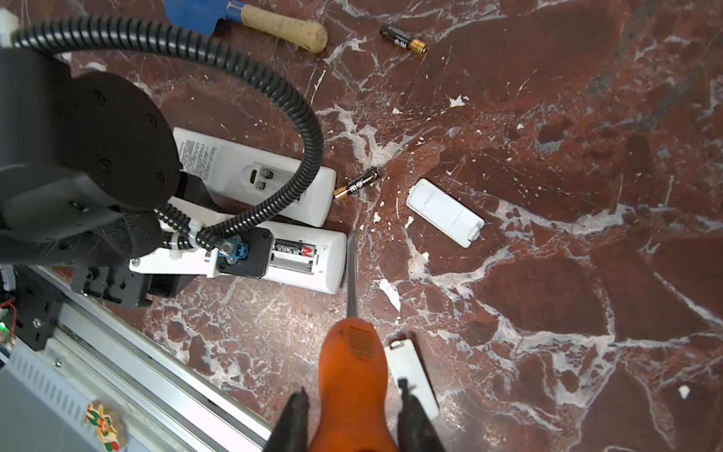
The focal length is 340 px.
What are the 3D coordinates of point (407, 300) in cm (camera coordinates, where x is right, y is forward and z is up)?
(3.7, 28.8, -5.7)

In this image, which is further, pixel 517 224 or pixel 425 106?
pixel 425 106

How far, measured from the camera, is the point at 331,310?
12.02 inches

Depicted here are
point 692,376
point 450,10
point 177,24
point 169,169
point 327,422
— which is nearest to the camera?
point 327,422

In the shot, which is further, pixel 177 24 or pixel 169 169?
pixel 177 24

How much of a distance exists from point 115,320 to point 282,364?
0.209 metres

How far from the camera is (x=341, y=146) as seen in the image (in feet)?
1.010

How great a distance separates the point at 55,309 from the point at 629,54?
605 mm

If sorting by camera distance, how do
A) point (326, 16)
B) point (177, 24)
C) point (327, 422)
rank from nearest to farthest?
point (327, 422)
point (326, 16)
point (177, 24)

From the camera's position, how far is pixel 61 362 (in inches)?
15.23

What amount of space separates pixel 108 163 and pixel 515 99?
0.270 meters

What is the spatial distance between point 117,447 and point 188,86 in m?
0.360

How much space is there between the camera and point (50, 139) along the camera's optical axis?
11.2 centimetres

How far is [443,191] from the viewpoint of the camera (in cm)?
28.3

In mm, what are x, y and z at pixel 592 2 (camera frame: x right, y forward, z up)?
(172, 257, 157)

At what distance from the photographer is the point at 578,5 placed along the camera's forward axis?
10.23 inches

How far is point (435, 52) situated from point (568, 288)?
20.3cm

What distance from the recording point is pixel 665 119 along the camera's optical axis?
24.4 cm

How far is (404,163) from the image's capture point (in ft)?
0.959

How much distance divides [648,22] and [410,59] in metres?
0.169

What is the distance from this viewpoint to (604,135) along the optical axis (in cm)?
25.4

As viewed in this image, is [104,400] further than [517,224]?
Yes

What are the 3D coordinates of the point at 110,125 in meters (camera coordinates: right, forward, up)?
(-0.104, 0.137, 0.039)
